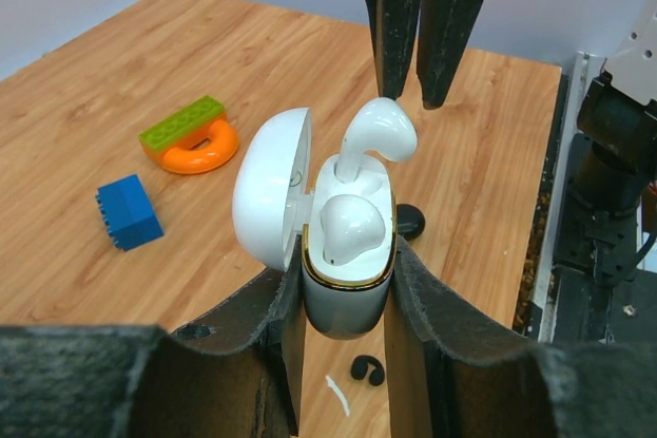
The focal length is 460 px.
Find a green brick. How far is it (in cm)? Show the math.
Location: (159, 136)
Edge pixels: (146, 145), (218, 102)
Size in pixels = sqrt((218 - 146)^2 + (145 - 102)^2) = 84 px
Actual size: about 9.4 cm
Depth = focal length * actual size / size in pixels = 460 * 9.4 / 84 = 51.5 cm
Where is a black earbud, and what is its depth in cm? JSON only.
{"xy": [377, 374], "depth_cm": 4.4}
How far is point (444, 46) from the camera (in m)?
0.114
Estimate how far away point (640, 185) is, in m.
0.420
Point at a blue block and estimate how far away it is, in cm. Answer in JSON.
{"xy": [122, 201], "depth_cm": 42.6}
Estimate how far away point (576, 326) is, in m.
0.378
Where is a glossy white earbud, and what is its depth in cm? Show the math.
Location: (380, 131)
Edge pixels: (341, 149), (409, 121)
Size in pixels = sqrt((409 - 341)^2 + (149 - 121)^2) = 74 px
Actual size: about 1.9 cm
Depth = focal length * actual size / size in pixels = 460 * 1.9 / 74 = 11.8 cm
